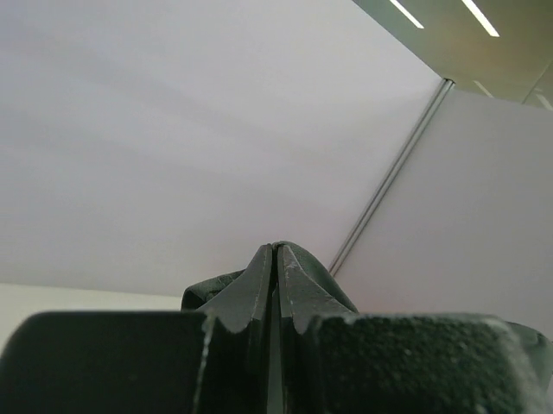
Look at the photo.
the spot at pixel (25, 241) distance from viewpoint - 75.8 cm
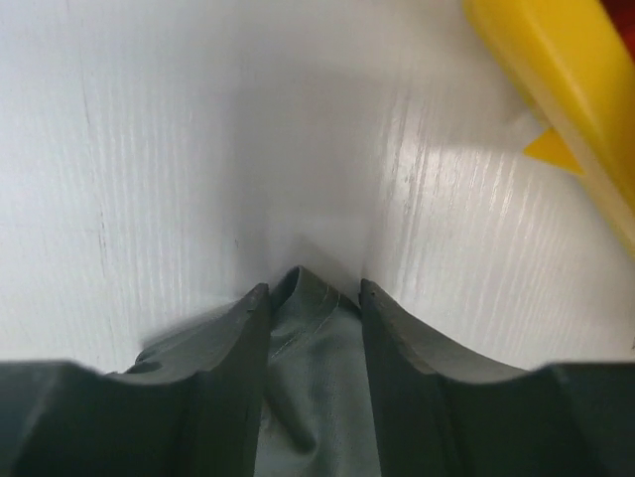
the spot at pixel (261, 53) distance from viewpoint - 12.2 cm
